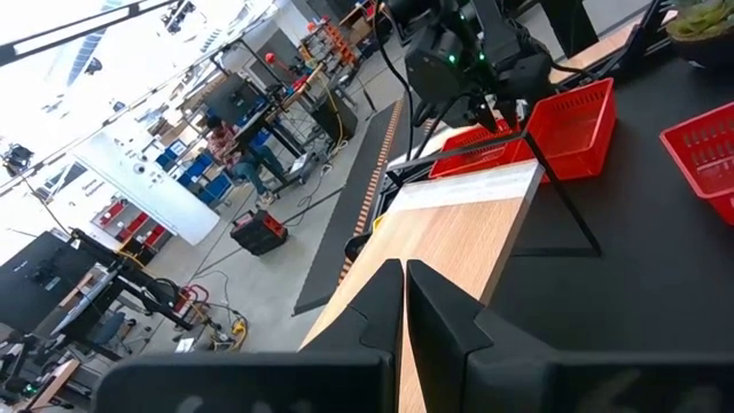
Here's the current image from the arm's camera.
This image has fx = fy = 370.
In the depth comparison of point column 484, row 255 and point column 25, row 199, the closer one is point column 484, row 255.
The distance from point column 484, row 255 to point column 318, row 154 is 4.52 m.
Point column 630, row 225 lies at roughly 0.40 m from the camera.
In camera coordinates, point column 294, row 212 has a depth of 4.13 m.
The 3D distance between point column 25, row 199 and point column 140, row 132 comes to 1.29 m.
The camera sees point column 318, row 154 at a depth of 4.70 m.
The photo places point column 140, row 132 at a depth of 4.39 m.
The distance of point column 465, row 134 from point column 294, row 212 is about 3.58 m.
